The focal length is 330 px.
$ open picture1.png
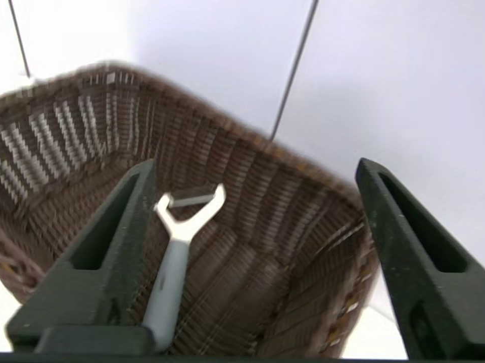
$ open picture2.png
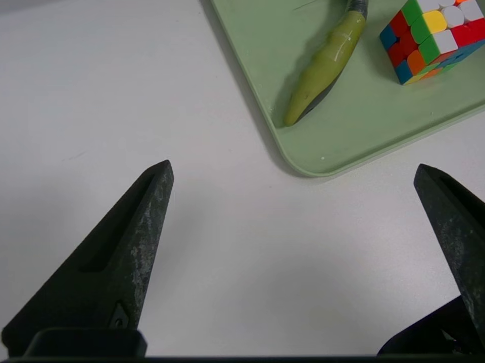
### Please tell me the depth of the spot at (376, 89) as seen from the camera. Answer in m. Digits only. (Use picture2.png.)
0.293

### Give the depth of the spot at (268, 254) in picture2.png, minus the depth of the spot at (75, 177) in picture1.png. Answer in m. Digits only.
-0.058

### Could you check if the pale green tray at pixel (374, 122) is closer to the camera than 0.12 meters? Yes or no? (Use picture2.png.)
no

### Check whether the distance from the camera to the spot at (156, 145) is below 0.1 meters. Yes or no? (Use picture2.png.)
no

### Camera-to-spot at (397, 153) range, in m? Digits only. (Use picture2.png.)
0.287

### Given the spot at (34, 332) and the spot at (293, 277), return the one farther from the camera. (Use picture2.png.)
spot at (293, 277)

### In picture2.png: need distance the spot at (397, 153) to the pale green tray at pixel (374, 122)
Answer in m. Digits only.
0.036

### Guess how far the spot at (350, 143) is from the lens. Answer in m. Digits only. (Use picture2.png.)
0.281

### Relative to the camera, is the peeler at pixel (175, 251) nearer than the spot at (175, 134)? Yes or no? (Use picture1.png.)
yes

